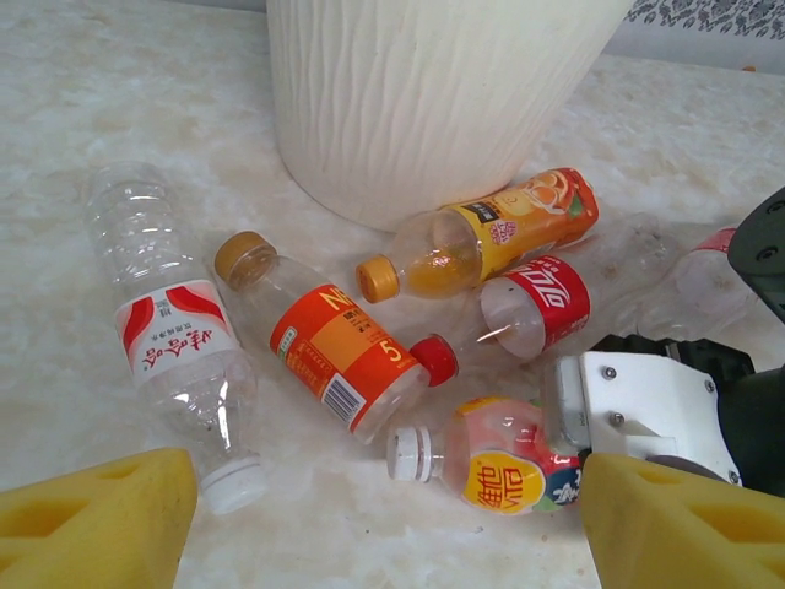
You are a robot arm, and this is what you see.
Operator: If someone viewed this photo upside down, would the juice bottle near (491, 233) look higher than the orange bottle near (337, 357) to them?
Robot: No.
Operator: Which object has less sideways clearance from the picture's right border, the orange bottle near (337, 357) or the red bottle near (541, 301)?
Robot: The red bottle.
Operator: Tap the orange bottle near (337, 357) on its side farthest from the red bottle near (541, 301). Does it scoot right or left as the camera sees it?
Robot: Right.
